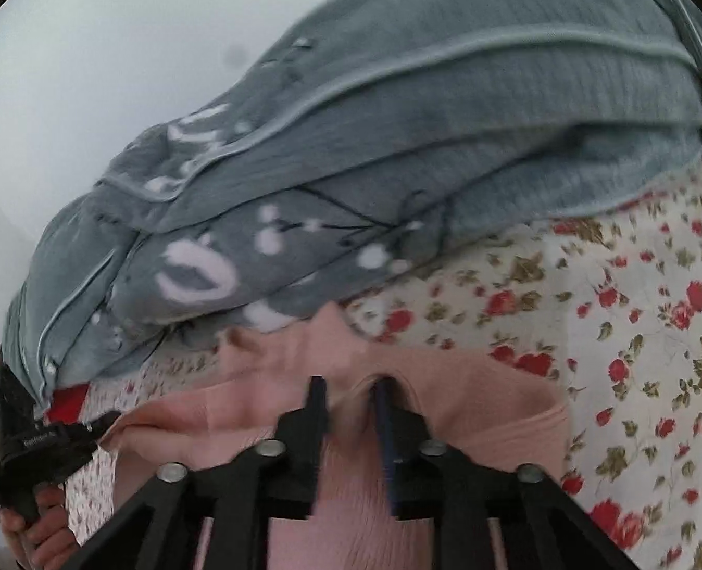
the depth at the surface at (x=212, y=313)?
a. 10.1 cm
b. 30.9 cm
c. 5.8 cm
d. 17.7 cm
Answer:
b. 30.9 cm
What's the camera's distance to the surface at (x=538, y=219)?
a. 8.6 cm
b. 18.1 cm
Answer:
b. 18.1 cm
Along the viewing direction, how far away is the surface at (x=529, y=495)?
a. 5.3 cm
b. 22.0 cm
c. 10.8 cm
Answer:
a. 5.3 cm
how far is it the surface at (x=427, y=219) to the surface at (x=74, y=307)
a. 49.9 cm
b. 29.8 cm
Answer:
a. 49.9 cm
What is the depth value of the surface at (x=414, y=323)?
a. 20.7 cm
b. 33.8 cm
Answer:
a. 20.7 cm
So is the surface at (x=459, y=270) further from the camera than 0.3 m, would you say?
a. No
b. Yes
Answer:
a. No
